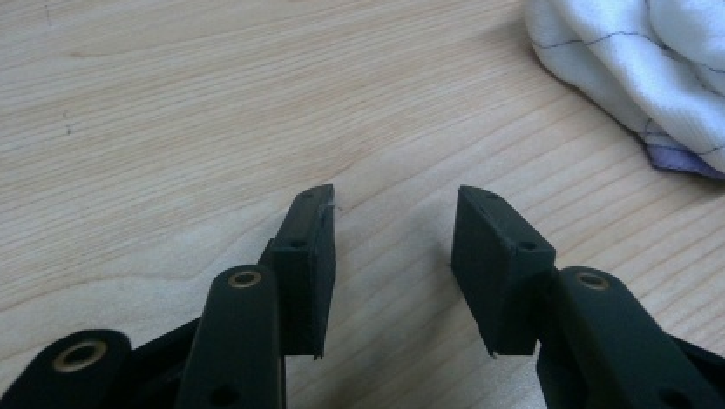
[request] What's the spatial distance between the spot at pixel (424, 317) and the spot at pixel (244, 87), in inches? Roughly is fine. Just the number.
[reply] 4
[request] What's the spatial distance between the spot at pixel (358, 82) and the spot at pixel (605, 140), in inches? Roughly is fine. Just the number.
[reply] 3
[request] What's the spatial distance between the spot at pixel (82, 72) and the spot at pixel (91, 254), in inches? Roughly is fine. Just the number.
[reply] 3
[request] Given the spot at pixel (424, 317) and the spot at pixel (82, 72), return the one closer to the camera.
[reply] spot at pixel (424, 317)
[request] Checking: how far is the spot at pixel (56, 141) from my camera right now, in inches? Roughly is fine. Just the number.
[reply] 5
[request] Is it the case that the spot at pixel (605, 140) is closer to the camera than the spot at pixel (91, 254)? Yes or no?
[reply] no
